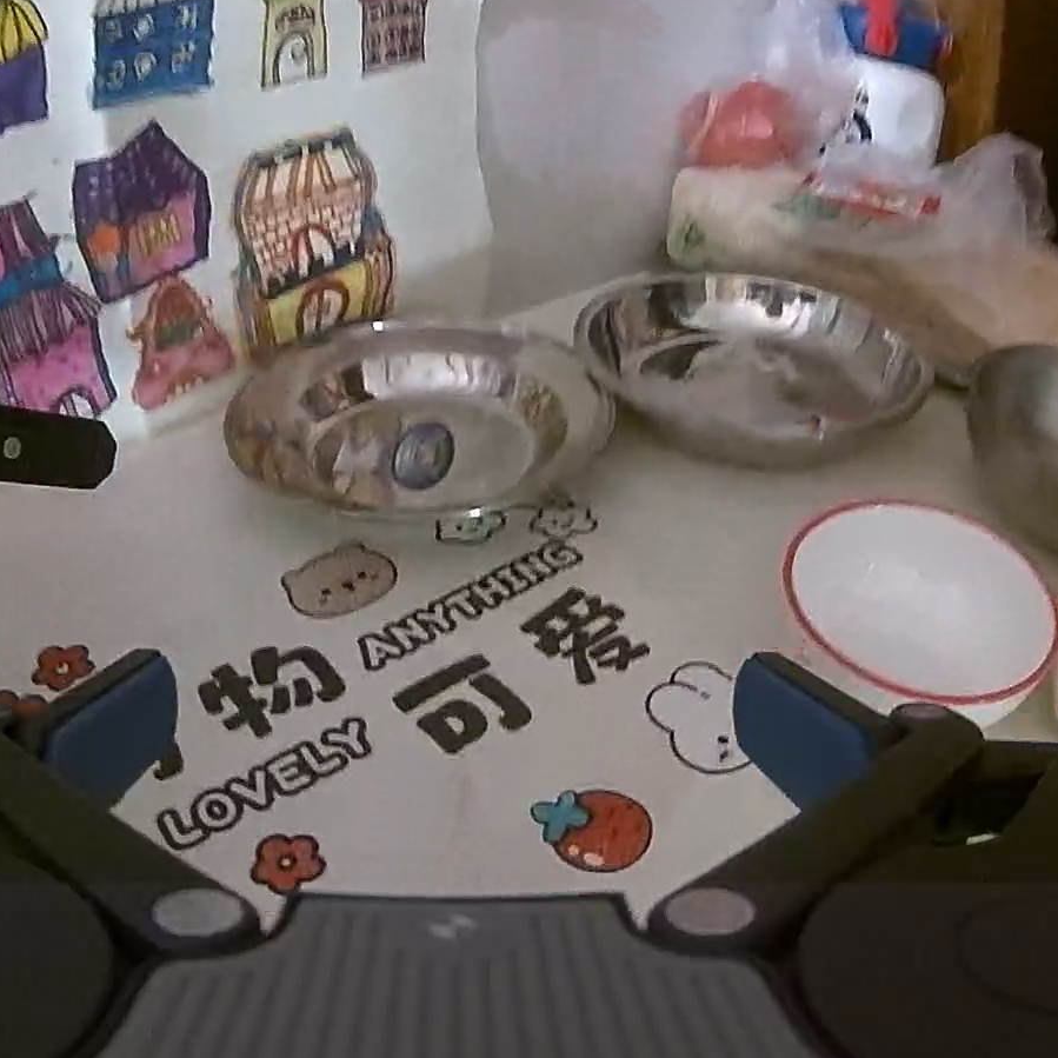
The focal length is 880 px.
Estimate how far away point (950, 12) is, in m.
0.485
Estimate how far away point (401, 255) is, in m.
0.425
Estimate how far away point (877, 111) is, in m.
0.473
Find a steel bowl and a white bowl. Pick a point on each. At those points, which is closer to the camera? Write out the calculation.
Steel bowl: at (388, 419), depth ≈ 39.1 cm
White bowl: at (912, 605), depth ≈ 24.9 cm
Depths: 24.9 < 39.1
Closer: white bowl
